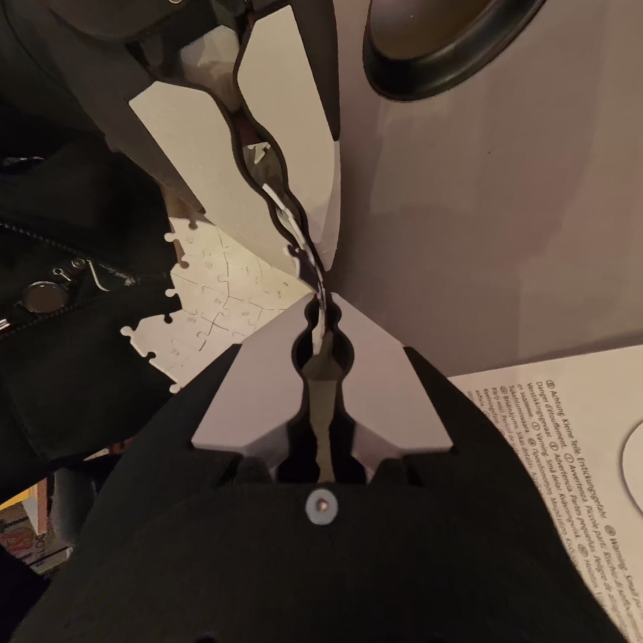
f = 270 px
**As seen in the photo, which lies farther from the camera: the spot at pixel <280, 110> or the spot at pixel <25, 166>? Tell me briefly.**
I'd go with the spot at pixel <25, 166>.

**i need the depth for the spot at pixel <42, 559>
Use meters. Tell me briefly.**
That's 2.351 meters.

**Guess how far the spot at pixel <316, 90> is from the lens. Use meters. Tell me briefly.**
About 0.099 meters.

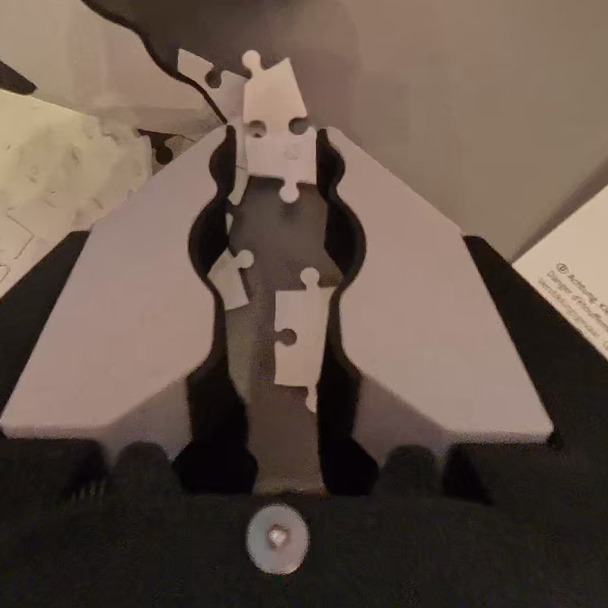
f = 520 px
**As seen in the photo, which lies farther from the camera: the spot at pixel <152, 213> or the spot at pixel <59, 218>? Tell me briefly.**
I'd go with the spot at pixel <59, 218>.

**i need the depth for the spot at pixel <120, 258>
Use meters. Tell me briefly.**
That's 0.087 meters.

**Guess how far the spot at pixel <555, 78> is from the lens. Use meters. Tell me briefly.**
About 0.133 meters.

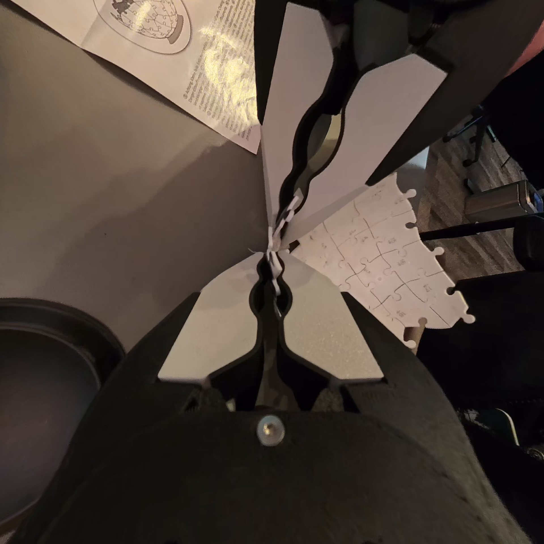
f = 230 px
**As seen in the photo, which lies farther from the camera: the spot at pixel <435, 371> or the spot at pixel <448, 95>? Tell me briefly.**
I'd go with the spot at pixel <435, 371>.

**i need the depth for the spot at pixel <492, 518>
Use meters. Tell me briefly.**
That's 0.041 meters.

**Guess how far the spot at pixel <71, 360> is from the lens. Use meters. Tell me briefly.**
About 0.096 meters.

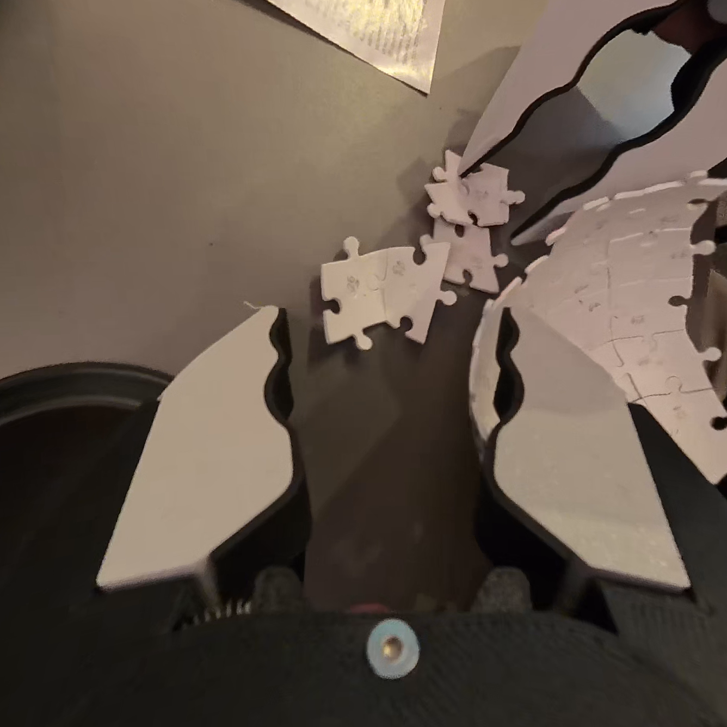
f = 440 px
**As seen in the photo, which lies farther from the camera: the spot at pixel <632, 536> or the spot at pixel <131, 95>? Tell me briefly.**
I'd go with the spot at pixel <131, 95>.

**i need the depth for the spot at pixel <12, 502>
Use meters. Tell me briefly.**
That's 0.109 meters.

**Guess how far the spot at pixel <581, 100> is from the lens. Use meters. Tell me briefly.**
About 0.208 meters.

